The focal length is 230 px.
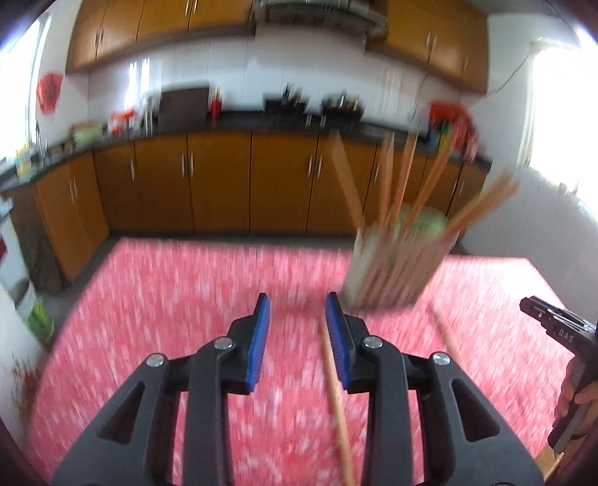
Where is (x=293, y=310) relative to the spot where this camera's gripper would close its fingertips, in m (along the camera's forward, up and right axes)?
(0.186, -0.058, -0.006)

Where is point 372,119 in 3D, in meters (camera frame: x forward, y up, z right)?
(1.671, 1.053, 0.628)

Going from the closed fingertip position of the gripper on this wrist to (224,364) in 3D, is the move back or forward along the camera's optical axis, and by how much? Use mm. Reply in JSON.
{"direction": "back", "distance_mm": 62}

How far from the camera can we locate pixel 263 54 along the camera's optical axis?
1.29 meters

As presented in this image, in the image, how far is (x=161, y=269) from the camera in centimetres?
34.5

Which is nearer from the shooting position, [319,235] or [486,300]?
[486,300]

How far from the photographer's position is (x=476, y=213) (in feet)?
0.71

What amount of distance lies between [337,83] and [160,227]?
5.642 ft

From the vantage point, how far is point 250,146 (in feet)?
3.92

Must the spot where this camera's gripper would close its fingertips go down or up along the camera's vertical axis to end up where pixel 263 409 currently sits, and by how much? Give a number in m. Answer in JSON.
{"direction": "down", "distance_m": 0.138}

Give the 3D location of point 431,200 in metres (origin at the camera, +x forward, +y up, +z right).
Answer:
(1.526, 0.337, 1.016)

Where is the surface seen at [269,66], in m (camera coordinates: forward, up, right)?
(1.354, 1.352, -0.218)

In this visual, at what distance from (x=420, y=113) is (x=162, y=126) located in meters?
2.14

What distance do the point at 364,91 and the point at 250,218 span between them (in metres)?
1.38

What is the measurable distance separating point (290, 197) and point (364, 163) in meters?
0.52

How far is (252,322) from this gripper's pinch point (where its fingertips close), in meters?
0.04

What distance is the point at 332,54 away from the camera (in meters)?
1.33

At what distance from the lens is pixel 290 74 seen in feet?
4.63

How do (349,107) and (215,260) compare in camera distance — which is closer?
(215,260)

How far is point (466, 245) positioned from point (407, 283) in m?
2.04

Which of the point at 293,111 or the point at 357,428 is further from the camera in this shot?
the point at 293,111

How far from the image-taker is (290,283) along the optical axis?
0.36 metres

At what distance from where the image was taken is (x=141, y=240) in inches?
55.68

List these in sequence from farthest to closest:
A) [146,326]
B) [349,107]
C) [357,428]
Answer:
[349,107] → [146,326] → [357,428]

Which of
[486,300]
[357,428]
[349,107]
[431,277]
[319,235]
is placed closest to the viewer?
[357,428]

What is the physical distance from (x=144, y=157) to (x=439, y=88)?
250.8cm

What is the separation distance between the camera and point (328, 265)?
406 millimetres
